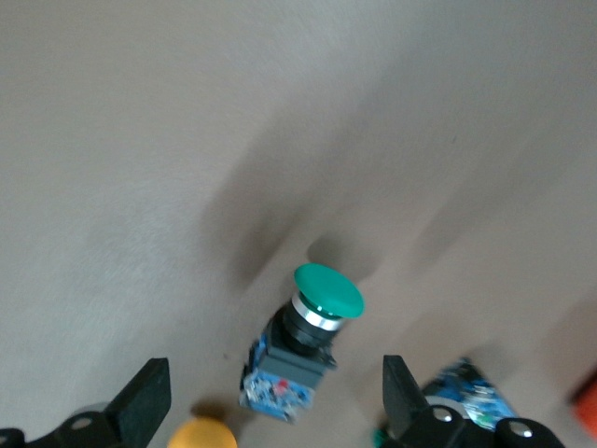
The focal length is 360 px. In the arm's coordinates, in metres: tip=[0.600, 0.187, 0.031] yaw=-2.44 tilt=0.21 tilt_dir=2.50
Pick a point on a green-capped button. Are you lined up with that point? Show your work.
Green-capped button: pixel (303, 346)
Going straight down, the gripper lands at: (278, 343)
Error right in the picture ≈ 0.012 m
Error up in the picture ≈ -0.003 m
Picture right, in the arm's axes = (cos(yaw), sin(yaw)) = (cos(-2.44), sin(-2.44)) = (-0.764, -0.645)
Picture up, in the arm's axes = (-sin(yaw), cos(yaw)) = (0.645, -0.764)
Move = error right × picture right + error up × picture up = 0.012 × (-0.764, -0.645) + (-0.003) × (0.645, -0.764) = (-0.011, -0.005) m
Target = tip + move = (0.600, 0.187) + (-0.011, -0.005) = (0.589, 0.182) m
Length of the move = √((-0.011)² + (-0.005)²) = 0.012 m
Lined up (within 0.02 m)? 0.012 < 0.02, so yes
